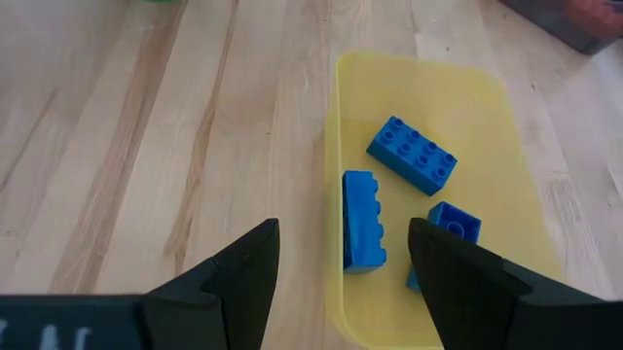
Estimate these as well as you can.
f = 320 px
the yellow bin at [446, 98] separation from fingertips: 7 inches
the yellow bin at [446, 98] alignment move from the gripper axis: right: 4 inches; up: 1 inch
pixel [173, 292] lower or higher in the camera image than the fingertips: lower
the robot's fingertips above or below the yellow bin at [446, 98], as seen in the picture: below
